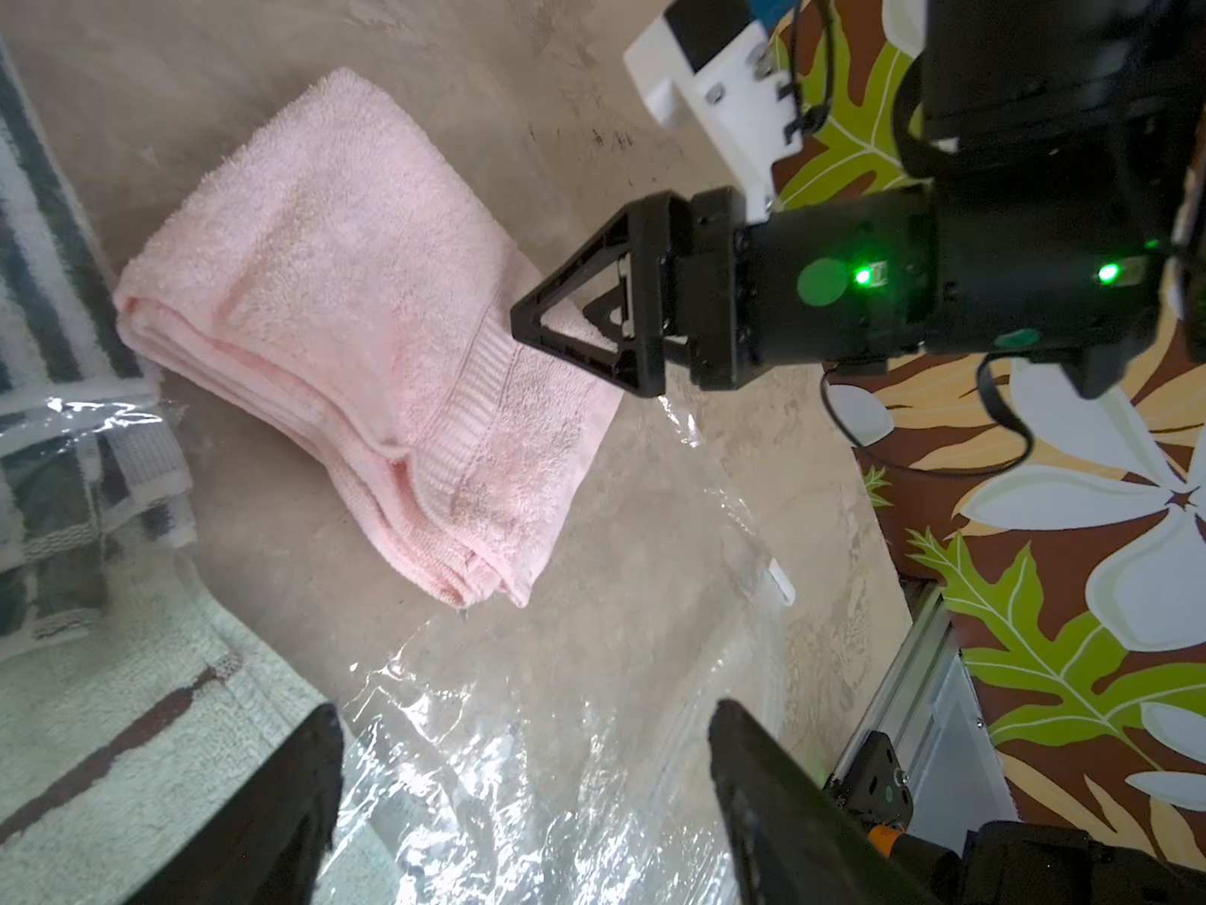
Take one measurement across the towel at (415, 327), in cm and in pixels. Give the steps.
Real size ≈ 13.6 cm
Endpoints: (310, 453), (501, 226)
Size in pixels = sqrt((501 - 310)^2 + (453 - 226)^2) = 297 px
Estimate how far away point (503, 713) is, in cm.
24.7
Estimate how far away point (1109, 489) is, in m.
0.42
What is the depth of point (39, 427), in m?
0.15
